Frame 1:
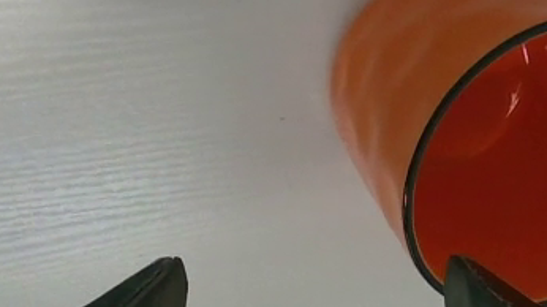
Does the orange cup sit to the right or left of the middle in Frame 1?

Right.

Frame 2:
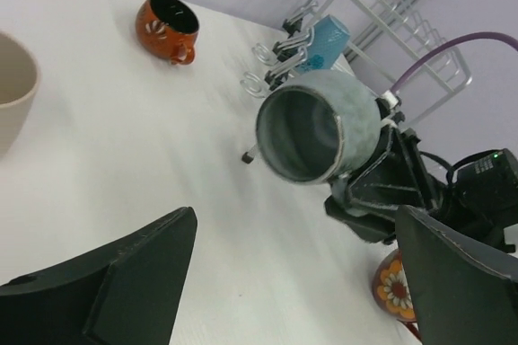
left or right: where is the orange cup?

Left.

